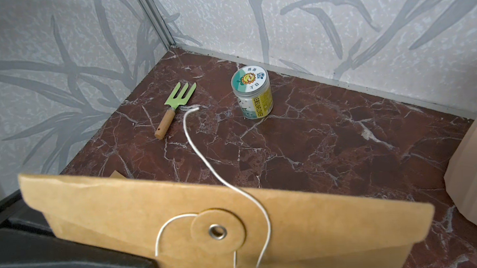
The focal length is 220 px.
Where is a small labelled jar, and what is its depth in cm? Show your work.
Location: (250, 79)
Endpoints: (235, 95), (270, 89)
Apparent span = sqrt((270 - 235)^2 + (95 - 89)^2) = 36 px
True span: about 7.9 cm
Depth = focal length * true span / apparent span = 220 * 7.9 / 36 = 48.3 cm
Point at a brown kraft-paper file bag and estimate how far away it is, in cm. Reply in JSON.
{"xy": [343, 241], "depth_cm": 9.5}
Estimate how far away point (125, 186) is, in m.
0.094
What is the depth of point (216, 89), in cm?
62.5
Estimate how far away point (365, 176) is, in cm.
42.7
